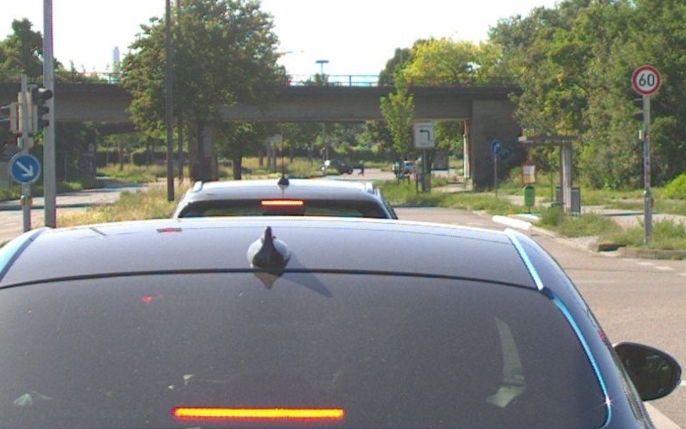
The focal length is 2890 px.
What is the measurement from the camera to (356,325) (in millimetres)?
5275

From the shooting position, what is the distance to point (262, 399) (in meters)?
4.58

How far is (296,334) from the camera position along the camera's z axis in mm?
5117

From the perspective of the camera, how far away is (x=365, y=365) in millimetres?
4919

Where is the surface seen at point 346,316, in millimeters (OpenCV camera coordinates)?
(6, 171, 4879)

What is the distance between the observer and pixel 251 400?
15.6 ft

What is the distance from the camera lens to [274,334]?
5.12m

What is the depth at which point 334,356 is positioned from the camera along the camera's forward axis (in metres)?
4.70

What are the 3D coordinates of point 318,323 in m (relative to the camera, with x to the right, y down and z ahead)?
(-0.04, 0.19, 5.05)

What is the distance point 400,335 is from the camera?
5220mm

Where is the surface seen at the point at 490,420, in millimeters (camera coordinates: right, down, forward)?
(258, 358, 5074)

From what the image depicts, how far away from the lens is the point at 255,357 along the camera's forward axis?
15.9 ft
